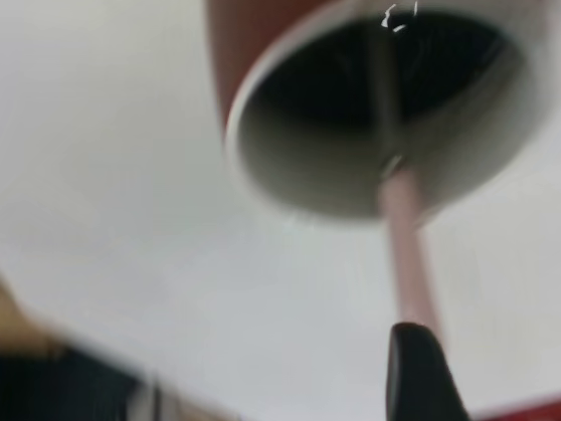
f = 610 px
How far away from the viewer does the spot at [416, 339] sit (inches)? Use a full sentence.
Measured from the camera, the spot at [416, 339] is 4.4 in away.
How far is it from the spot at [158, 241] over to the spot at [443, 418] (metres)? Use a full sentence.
The spot at [158, 241] and the spot at [443, 418] are 0.293 m apart.
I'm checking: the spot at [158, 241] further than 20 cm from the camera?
yes
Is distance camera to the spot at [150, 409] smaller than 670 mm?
no
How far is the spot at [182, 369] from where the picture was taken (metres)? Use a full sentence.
From where the picture was taken, the spot at [182, 369] is about 0.501 m away.
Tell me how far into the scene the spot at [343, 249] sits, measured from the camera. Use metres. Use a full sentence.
In this image, the depth of the spot at [343, 249] is roughly 0.376 m.
